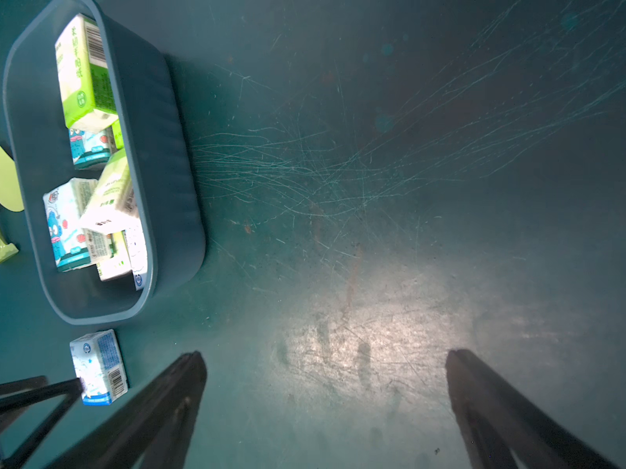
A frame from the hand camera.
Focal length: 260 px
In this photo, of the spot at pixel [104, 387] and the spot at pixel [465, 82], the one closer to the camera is the spot at pixel [465, 82].
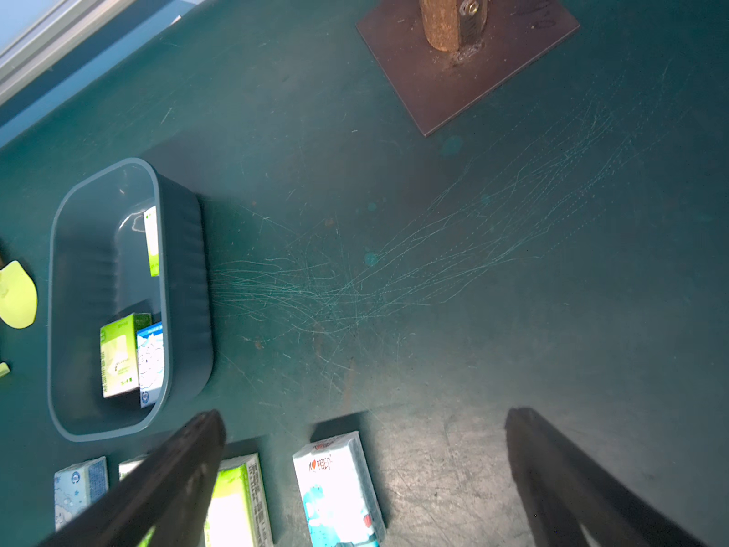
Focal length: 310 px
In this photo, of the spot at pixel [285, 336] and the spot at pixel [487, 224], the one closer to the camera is the spot at pixel [487, 224].
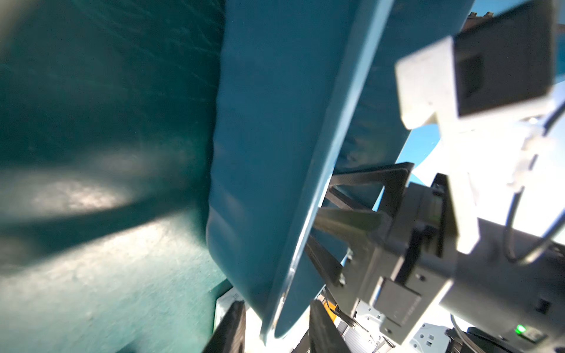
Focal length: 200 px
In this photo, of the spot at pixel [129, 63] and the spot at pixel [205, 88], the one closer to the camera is the spot at pixel [129, 63].
